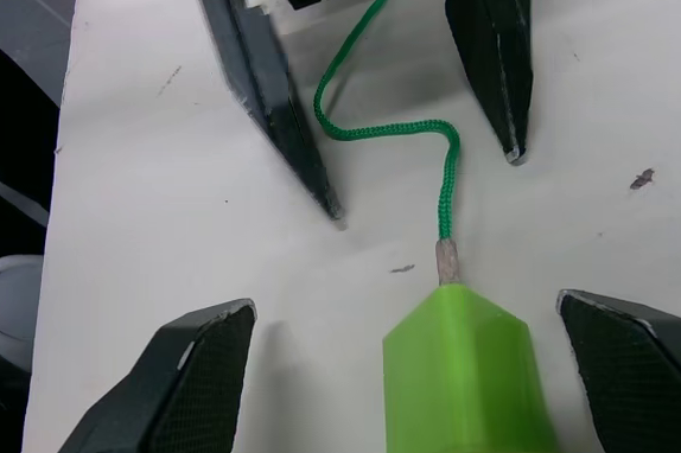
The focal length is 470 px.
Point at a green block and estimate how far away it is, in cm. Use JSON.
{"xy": [465, 404], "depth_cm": 7.2}
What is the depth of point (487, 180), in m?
0.116
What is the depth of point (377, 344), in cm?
10.4
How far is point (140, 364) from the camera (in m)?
0.067
